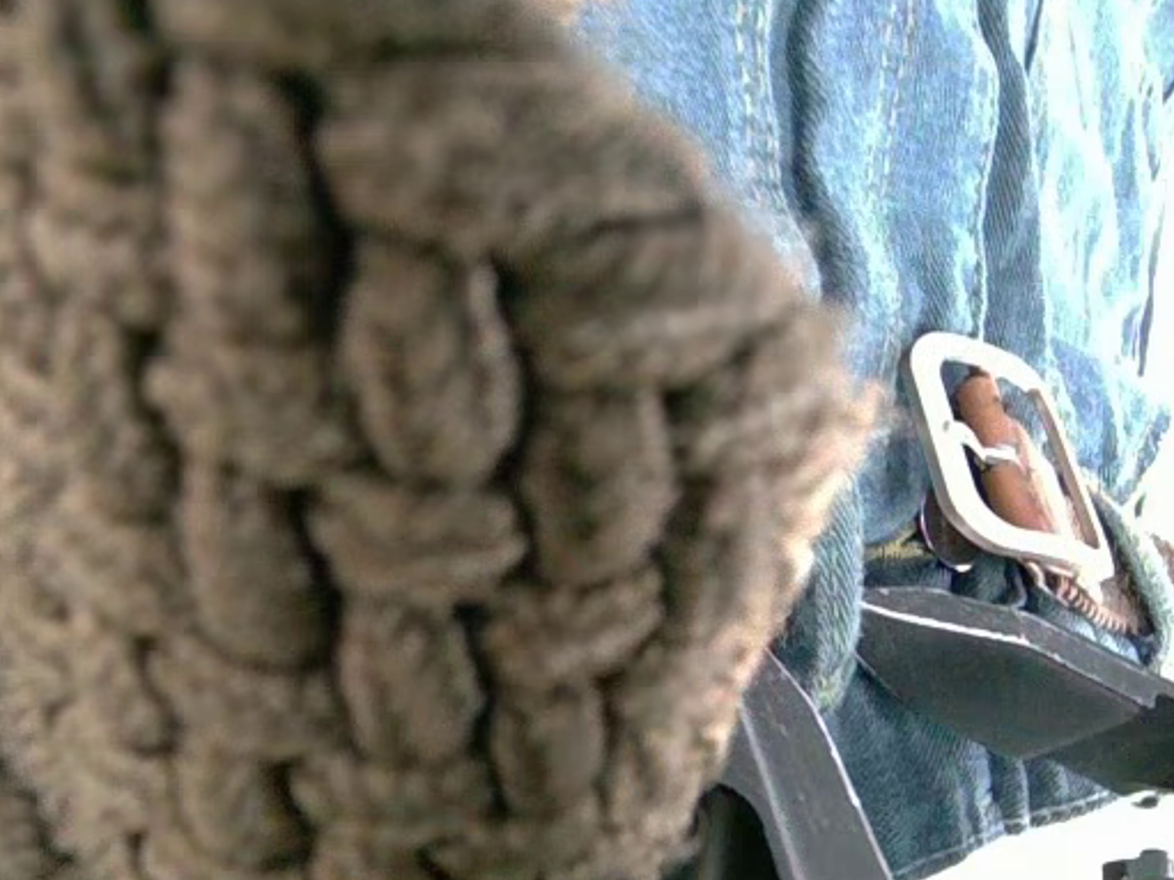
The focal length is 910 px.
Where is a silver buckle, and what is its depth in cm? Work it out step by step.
Position in the image: (945, 433)
Opposite edges: (948, 334), (1040, 564)
Size in the image = sqrt((1040 - 948)^2 + (564 - 334)^2) = 248 px
True size: about 4.4 cm
Distance from the camera = focal length * true size / size in the image = 910 * 4.4 / 248 = 16.1 cm
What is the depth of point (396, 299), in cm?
4.5
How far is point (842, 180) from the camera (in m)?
0.15
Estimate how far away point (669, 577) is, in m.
0.05
